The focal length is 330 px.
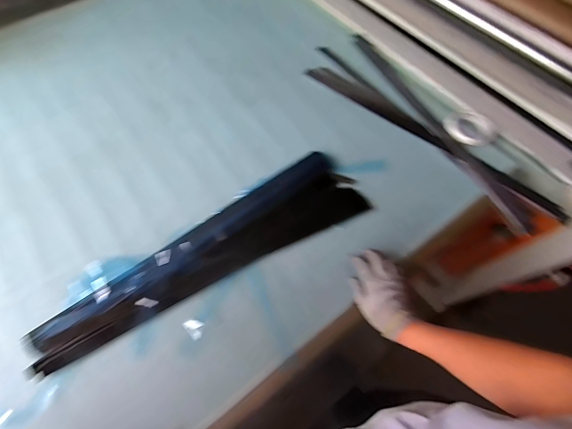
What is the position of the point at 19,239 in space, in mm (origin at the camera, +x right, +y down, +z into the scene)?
(-544, 51, 608)

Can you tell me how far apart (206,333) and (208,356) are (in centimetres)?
3.8

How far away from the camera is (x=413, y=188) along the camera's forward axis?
74.9 cm

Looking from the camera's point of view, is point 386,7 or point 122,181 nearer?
point 122,181

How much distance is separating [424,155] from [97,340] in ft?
2.515

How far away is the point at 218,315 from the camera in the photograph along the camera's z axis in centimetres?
59.1

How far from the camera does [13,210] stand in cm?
63.1

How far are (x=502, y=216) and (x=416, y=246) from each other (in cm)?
21.2

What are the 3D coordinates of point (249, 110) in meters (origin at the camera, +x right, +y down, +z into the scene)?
(-0.096, -0.264, 0.821)

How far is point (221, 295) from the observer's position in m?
0.604

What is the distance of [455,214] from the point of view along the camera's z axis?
75.6 centimetres

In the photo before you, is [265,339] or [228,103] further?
[228,103]

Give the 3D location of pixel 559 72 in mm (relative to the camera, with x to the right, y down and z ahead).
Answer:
(535, -280, 712)

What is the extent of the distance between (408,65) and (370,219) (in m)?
0.503

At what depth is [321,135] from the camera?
80.5cm

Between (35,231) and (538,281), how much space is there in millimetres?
1333

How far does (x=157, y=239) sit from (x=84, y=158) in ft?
0.909

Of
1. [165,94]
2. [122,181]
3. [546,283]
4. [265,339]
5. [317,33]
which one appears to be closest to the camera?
[265,339]

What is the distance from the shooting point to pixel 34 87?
0.766 metres

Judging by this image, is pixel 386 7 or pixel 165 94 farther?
pixel 386 7

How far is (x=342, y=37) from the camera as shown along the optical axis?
949mm

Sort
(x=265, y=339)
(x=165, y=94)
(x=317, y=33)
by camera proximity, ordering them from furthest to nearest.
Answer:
(x=317, y=33) → (x=165, y=94) → (x=265, y=339)

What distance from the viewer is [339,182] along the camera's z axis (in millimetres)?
729
